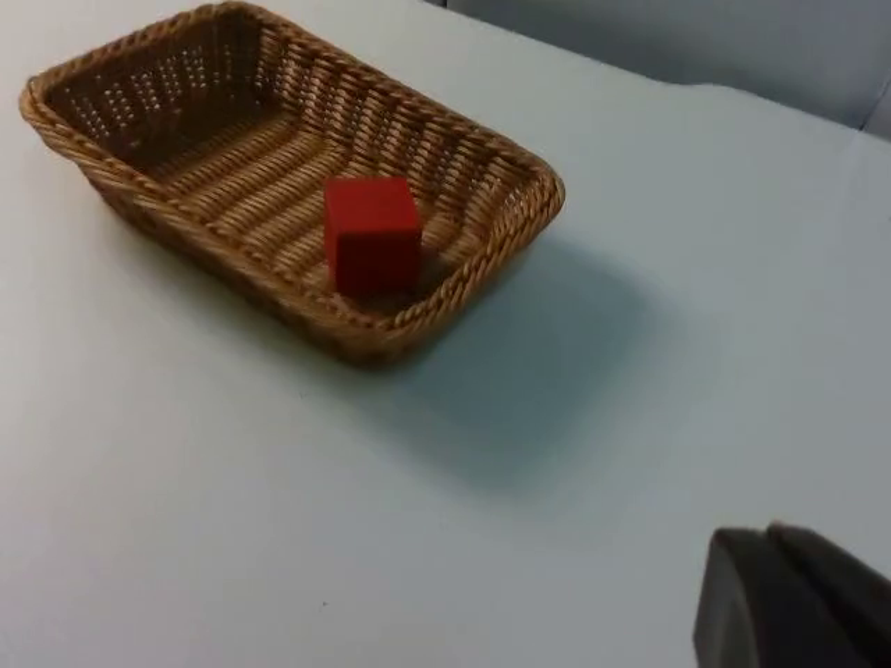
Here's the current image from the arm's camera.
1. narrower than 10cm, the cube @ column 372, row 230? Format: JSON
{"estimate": true}
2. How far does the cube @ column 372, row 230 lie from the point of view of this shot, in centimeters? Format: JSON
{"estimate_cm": 49.2}
